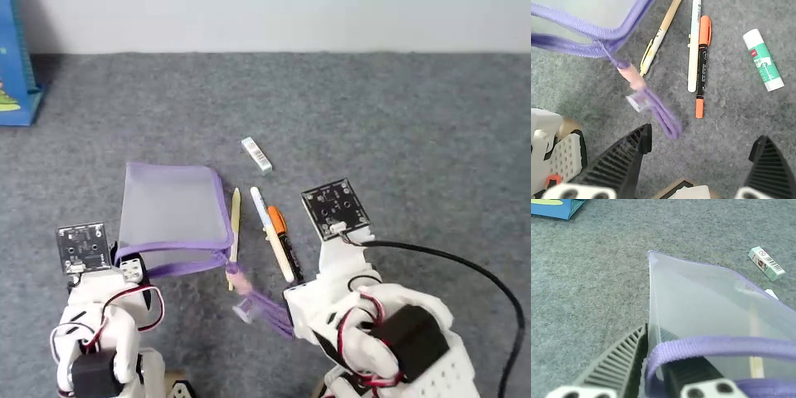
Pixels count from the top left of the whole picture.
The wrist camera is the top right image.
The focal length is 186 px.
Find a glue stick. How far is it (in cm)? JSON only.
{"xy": [763, 60], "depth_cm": 23.8}
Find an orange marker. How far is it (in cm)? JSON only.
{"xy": [702, 62], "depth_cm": 25.6}
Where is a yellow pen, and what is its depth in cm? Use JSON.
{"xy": [659, 35], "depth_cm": 27.0}
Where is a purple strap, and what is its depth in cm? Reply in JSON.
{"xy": [659, 109], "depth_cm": 26.6}
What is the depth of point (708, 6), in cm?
27.5
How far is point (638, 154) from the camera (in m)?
0.10
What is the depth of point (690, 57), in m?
0.26
